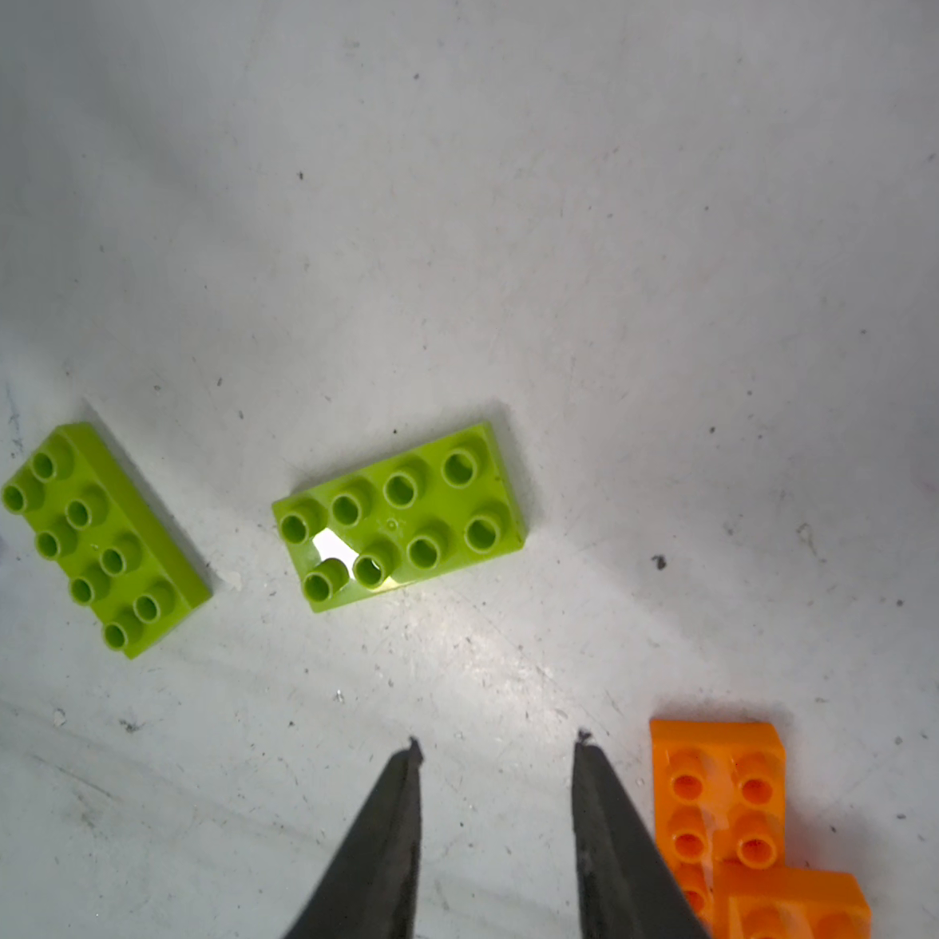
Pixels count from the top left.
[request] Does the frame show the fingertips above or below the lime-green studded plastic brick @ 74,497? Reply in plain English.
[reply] The fingertips appear below the lime-green studded plastic brick @ 74,497 in the frame.
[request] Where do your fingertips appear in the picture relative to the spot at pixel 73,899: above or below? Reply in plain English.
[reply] In the picture, the fingertips are above the spot at pixel 73,899.
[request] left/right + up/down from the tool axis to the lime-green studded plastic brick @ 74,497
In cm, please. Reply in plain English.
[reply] That's 12.7 centimetres left and 1.1 centimetres up.
